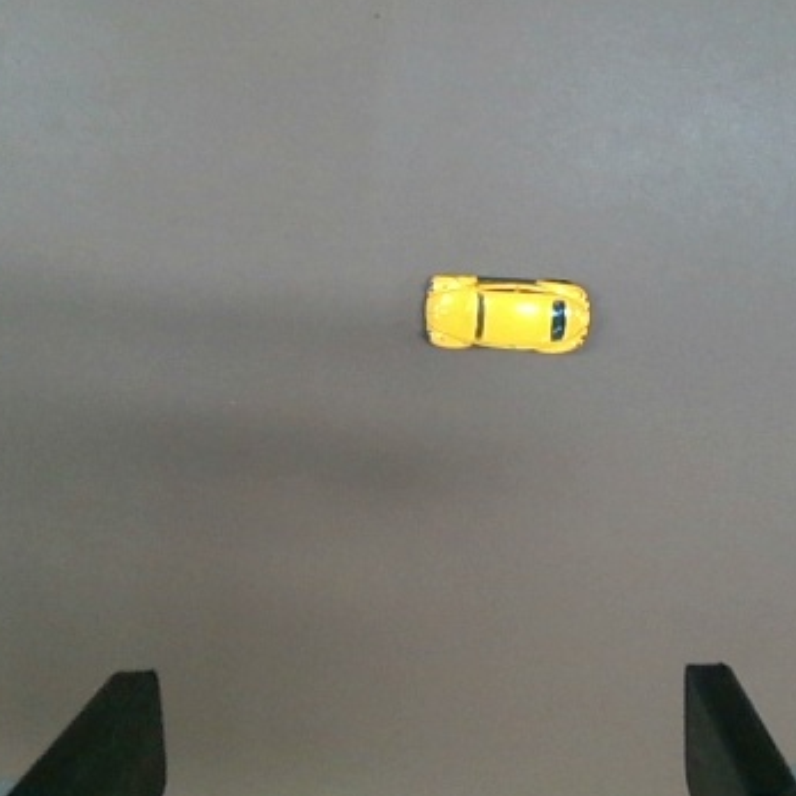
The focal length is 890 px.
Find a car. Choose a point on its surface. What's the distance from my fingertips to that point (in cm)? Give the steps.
Where the fingertips would meet: pixel (426, 680), depth ≈ 16.4 cm
Car: pixel (508, 313), depth ≈ 56.9 cm
Forward = object depth − fingertip depth = 56.9 − 16.4 = 40.5 cm
Right of the fingertips ≈ 2.5 cm
Down from the fingertips ≈ -8.8 cm
Straight-line distance = √(forward² + right² + down²) = √(40.5² + 2.5² + (-8.8)²) = 41.5 cm
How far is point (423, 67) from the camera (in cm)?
58.2
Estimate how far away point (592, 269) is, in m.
0.597
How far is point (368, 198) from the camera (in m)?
0.599
